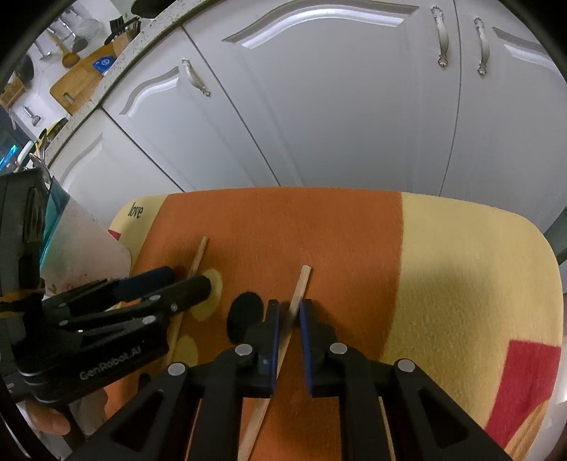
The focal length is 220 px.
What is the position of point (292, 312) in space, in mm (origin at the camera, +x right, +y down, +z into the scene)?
(4, 36, 127)

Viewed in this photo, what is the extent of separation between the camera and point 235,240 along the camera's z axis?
0.556ft

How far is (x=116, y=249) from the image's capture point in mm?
201

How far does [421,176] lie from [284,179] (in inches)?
14.50

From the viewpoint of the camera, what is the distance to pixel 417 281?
10.9 centimetres

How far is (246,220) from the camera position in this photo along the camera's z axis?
0.572ft

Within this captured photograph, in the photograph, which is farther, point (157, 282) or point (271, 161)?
point (271, 161)

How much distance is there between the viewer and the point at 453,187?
38.2cm

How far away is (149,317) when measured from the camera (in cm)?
8.5

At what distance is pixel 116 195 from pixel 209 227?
2.100 ft

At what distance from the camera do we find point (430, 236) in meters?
0.116

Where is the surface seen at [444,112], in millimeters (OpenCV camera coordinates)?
(276, -240, 243)

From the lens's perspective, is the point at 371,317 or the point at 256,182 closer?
the point at 371,317

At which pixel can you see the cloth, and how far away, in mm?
[461, 266], 101 mm

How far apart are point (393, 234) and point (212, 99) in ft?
1.538

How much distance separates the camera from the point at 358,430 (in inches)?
1.67

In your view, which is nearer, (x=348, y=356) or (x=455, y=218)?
(x=348, y=356)

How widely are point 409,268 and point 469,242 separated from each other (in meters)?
0.049
